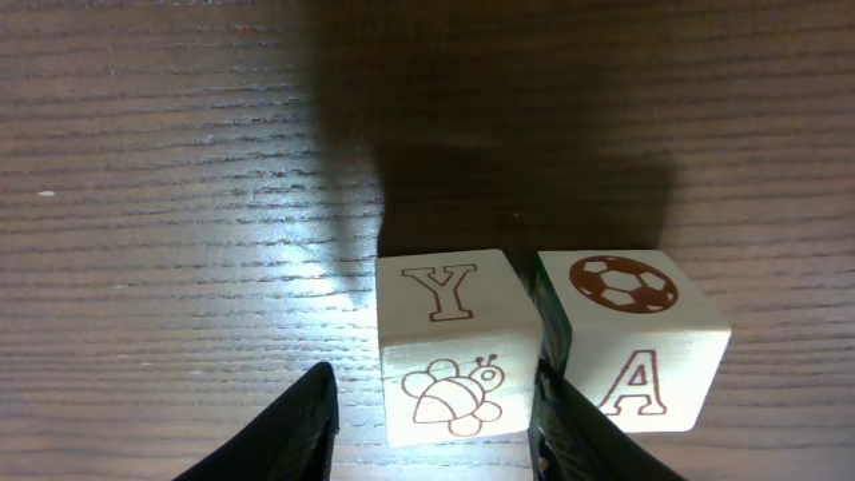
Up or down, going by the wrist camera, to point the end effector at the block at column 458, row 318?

up

